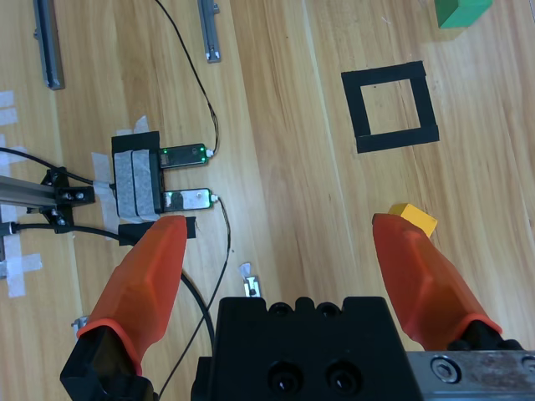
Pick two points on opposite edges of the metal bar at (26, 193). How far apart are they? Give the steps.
True size ≈ 2.3 cm
Opposite edges: (25, 206), (28, 182)
Size in the image = √((28 - 25)² + (206 - 182)²) = 24 px
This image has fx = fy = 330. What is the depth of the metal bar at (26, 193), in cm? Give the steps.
Depth = focal length · true size / size in the image = 330 · 2.3 / 24 = 31.6 cm
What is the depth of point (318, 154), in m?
0.389
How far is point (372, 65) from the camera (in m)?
0.399
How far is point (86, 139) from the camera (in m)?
0.383
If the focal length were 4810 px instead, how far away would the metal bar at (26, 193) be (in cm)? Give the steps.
Depth = focal length · true size / size in the image = 4810 · 2.3 / 24 = 461.0 cm
